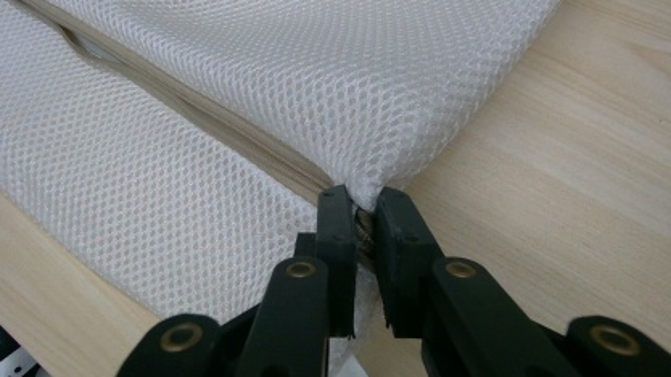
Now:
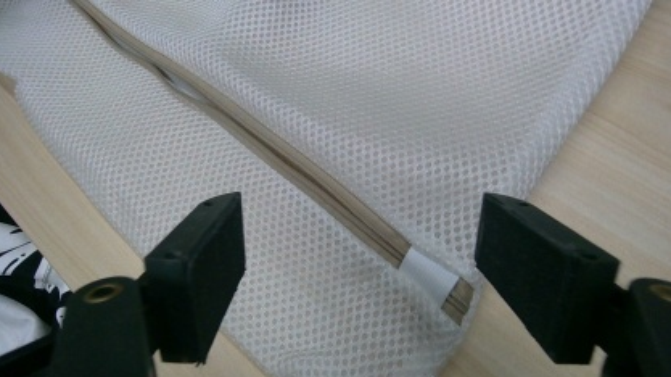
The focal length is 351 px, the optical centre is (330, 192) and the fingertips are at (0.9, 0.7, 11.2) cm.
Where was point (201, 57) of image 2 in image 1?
[104, 10]
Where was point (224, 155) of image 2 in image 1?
[139, 115]
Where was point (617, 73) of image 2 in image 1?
[571, 9]
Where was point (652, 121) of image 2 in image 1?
[611, 62]
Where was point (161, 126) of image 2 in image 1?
[69, 91]
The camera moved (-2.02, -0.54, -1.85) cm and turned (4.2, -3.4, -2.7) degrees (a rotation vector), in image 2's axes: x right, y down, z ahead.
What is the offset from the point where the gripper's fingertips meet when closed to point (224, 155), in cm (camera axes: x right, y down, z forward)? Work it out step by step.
Match in image 1: (139, 115)
Lens distortion: small
With the camera's turn undone = (139, 115) rotated by (-4.2, 3.4, 2.7) degrees = (171, 135)
Parallax in x = 171 − 224 = -53 px
Pixels from centre = 171 − 330 = -159 px
Depth = (focal length × move right − pixels from centre × move ahead) ÷ parallax = (351 × (-2.02) − (-159) × (-1.85)) ÷ (-53) = (-709.02 − 294.15) ÷ (-53) = -1003.17 ÷ (-53) = 18.9 cm
Right of the camera = (x − centre x) × depth ÷ focal length = (224 − 330) × 18.9 ÷ 351 = -5.7 cm
Down from the camera = (y − centre y) × depth ÷ focal length = (155 − 192) × 18.9 ÷ 351 = -2.0 cm
From the fingertips = (right, down, depth) − fingertips = (-5.7, -2.0, 18.9) − (0.9, 0.7, 11.2) = (-6.6, -2.7, 7.7) cm
Would the fingertips close on that exact spot? no
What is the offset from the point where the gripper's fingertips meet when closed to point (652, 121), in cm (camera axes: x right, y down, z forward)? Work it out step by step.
Match in image 1: (611, 62)
Lens distortion: small
With the camera's turn undone = (611, 62) rotated by (-4.2, 3.4, 2.7) degrees = (645, 99)
Parallax in y = 99 − 121 = -22 px
Pixels from centre = 99 − 192 = -93 px
Depth = (focal length × move down − pixels from centre × move ahead) ÷ parallax = (351 × (-0.54) − (-93) × (-1.85)) ÷ (-22) = (-189.54 − 172.05) ÷ (-22) = -361.59 ÷ (-22) = 16.4 cm
Right of the camera ≈ 15.2 cm
Down from the camera ≈ -3.4 cm
From the fingertips = (right, down, depth) − fingertips = (15.2, -3.4, 16.4) − (0.9, 0.7, 11.2) = (14.3, -4.1, 5.2) cm
Would the fingertips close on that exact spot? no
